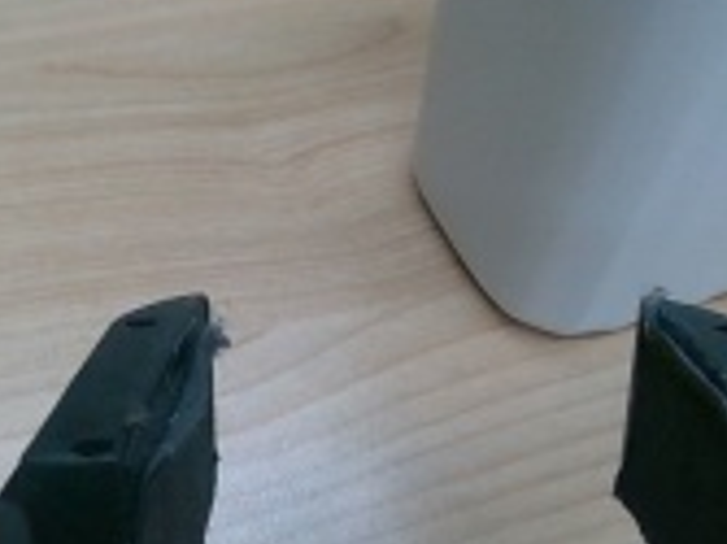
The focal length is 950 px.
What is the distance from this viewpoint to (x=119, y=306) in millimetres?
199

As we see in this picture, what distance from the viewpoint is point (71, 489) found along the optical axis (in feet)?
0.23

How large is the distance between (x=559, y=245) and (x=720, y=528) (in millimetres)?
104

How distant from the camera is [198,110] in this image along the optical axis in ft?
0.79

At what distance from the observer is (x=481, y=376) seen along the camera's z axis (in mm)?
198

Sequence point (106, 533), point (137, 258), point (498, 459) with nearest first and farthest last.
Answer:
point (106, 533) → point (498, 459) → point (137, 258)

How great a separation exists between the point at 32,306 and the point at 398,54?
0.401ft

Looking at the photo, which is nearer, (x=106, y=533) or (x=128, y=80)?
(x=106, y=533)

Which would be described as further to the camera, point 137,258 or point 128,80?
point 128,80

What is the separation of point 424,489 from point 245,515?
1.36 inches

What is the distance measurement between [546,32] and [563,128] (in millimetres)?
16

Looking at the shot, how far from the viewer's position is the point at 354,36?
0.27 meters

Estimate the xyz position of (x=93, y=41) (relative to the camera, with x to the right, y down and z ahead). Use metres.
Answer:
(-0.072, -0.061, 0.253)

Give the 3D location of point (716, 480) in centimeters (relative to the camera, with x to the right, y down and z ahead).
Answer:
(3.0, 1.8, 8.2)

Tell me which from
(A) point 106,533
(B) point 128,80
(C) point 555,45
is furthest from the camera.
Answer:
(B) point 128,80

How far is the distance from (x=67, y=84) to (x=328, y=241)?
82mm

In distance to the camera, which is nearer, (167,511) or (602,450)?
(167,511)

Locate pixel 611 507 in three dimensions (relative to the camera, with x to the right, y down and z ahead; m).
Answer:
(0.048, 0.046, 0.183)

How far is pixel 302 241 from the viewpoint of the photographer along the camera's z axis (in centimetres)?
21.6

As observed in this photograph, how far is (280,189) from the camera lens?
22.6 centimetres

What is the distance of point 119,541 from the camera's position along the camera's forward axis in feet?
0.23

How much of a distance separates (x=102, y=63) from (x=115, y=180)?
43 mm

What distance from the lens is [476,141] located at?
190 millimetres
